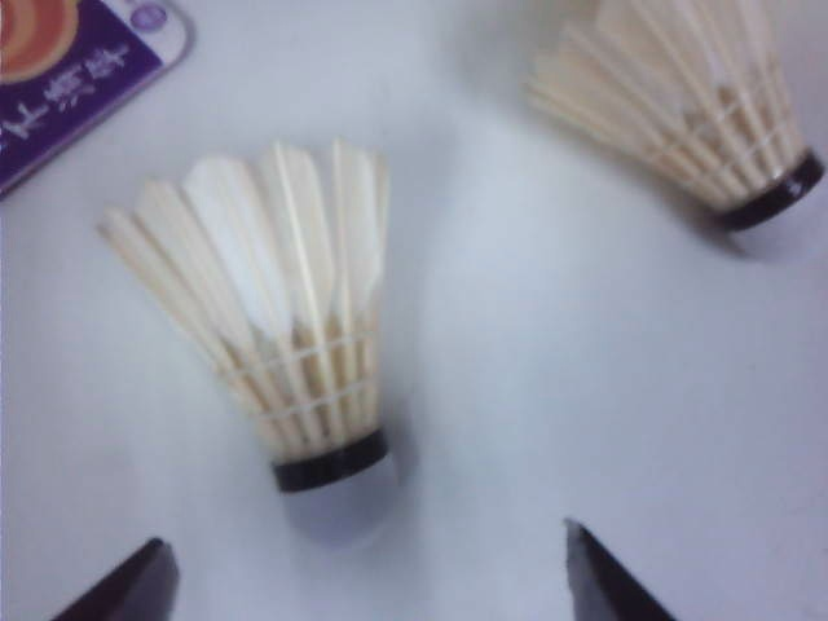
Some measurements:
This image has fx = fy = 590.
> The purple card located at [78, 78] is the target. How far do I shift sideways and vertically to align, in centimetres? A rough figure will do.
9 cm left and 6 cm up
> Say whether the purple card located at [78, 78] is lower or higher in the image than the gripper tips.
higher
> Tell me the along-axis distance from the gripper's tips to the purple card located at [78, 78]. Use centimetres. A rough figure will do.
12 cm
